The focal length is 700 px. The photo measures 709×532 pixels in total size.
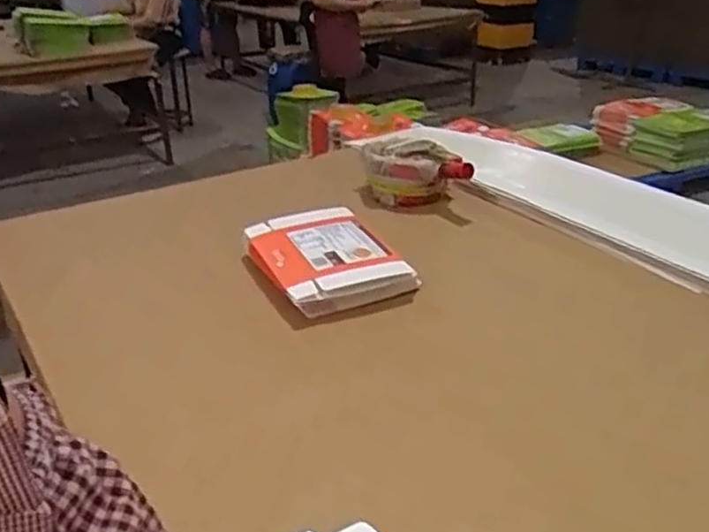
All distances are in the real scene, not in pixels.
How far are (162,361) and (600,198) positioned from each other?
46.76 inches

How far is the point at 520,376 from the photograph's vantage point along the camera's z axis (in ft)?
5.132

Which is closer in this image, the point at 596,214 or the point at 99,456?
the point at 99,456

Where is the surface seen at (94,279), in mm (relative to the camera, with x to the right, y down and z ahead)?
(-687, 36, 1850)

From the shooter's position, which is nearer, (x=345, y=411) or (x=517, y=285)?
(x=517, y=285)

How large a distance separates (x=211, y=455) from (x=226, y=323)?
0.341m

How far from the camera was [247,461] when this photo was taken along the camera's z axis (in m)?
1.785

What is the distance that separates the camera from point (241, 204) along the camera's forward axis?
1.926 meters

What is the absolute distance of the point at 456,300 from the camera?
1.635 metres

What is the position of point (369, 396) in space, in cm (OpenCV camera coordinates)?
(3.7, 32.2, 173.3)

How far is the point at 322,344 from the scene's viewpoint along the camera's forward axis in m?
1.792

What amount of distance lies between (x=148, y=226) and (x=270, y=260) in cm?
71.7

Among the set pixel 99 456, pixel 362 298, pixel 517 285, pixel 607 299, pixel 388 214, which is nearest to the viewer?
pixel 99 456

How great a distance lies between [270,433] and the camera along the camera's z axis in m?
1.801

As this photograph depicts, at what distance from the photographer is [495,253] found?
1569 millimetres

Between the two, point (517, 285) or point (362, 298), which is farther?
point (517, 285)

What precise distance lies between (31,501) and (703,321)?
4.031 feet

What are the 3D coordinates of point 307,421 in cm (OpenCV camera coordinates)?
(-11.9, 39.7, 178.1)

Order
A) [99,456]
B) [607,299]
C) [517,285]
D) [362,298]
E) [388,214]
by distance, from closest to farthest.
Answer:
[99,456]
[362,298]
[607,299]
[517,285]
[388,214]

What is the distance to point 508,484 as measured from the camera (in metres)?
1.565

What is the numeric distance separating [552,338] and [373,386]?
0.464m

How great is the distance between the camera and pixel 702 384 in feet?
4.145

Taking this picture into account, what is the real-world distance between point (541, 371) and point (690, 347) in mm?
335
